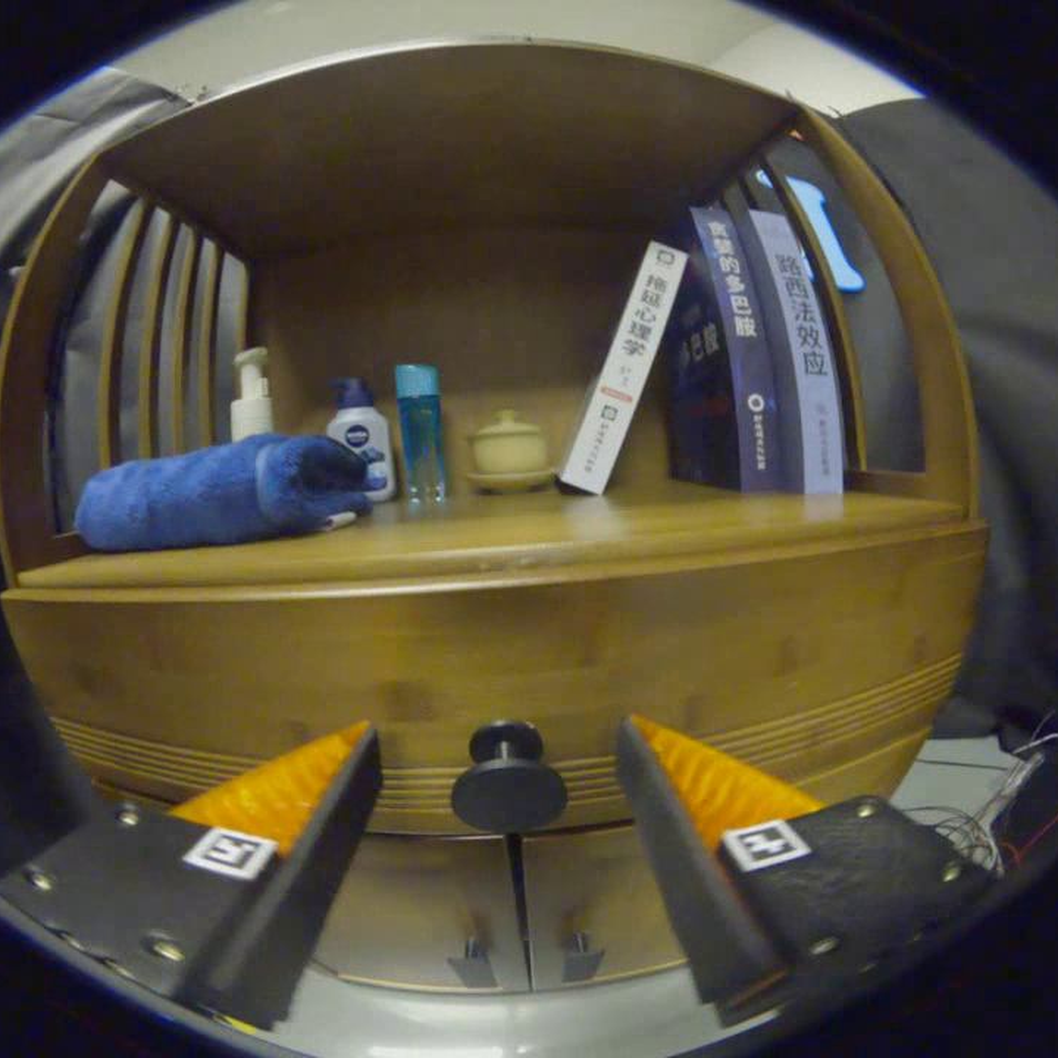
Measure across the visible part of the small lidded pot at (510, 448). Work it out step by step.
Real span ≈ 7.0 cm
Opposite edges: (470, 451), (550, 451)
Span in pixels = 550 - 470 = 80 px
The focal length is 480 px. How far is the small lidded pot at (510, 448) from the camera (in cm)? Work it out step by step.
Distance from the camera = focal length * real span / span in pixels = 480 * 7.0 / 80 = 42.0 cm
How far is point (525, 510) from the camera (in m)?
0.29
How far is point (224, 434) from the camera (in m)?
0.42
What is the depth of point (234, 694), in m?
0.16
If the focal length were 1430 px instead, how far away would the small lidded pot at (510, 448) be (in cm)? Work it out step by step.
Distance from the camera = focal length * real span / span in pixels = 1430 * 7.0 / 80 = 125.1 cm
